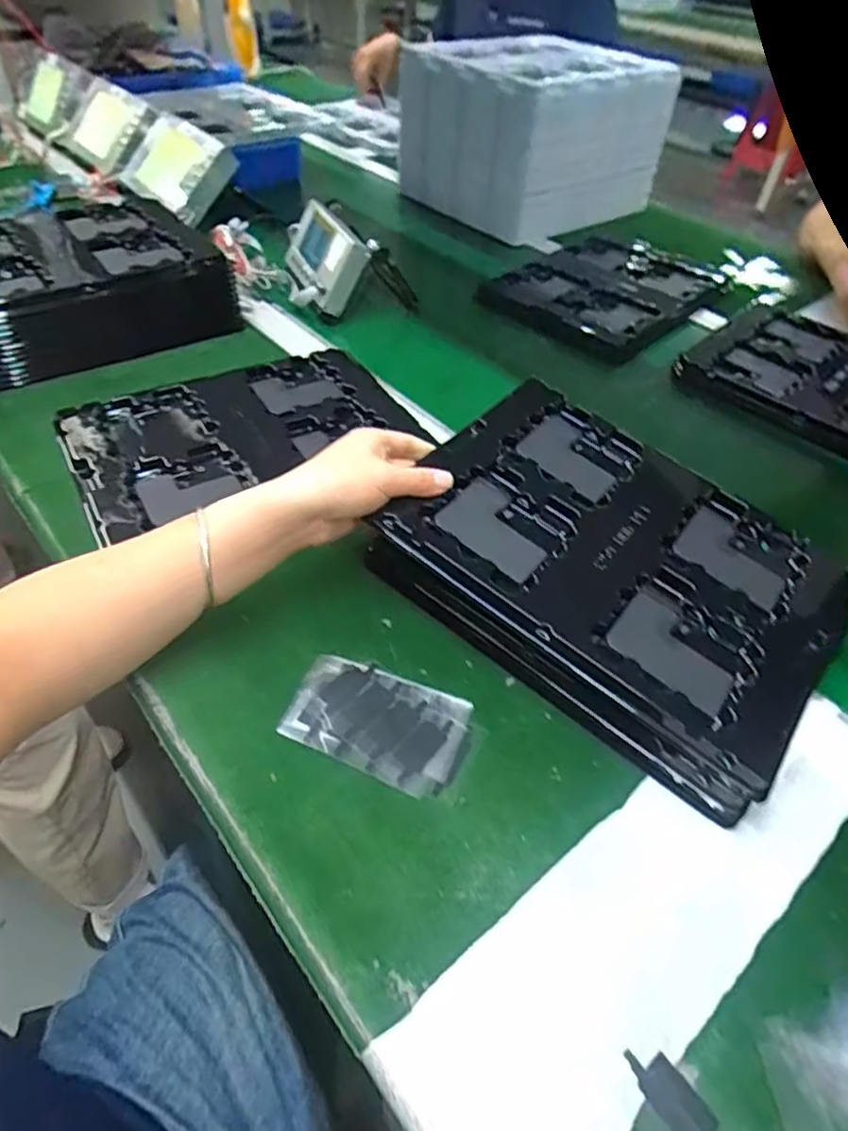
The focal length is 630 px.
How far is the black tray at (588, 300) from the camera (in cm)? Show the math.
Endpoints: (477, 298), (727, 283)
Real span ≈ 33.5 cm
Span in the image = √((727 − 477)² + (298 − 283)²) = 250 px
Depth = focal length × real span ÷ span in the image = 630 × 33.5 ÷ 250 = 84.4 cm
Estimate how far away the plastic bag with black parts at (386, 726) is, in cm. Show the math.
Endpoints: (300, 683), (462, 761)
Real span ≈ 11.2 cm
Span in the image = √((462 − 300)² + (761 − 683)²) = 180 px
Depth = focal length × real span ÷ span in the image = 630 × 11.2 ÷ 180 = 39.2 cm
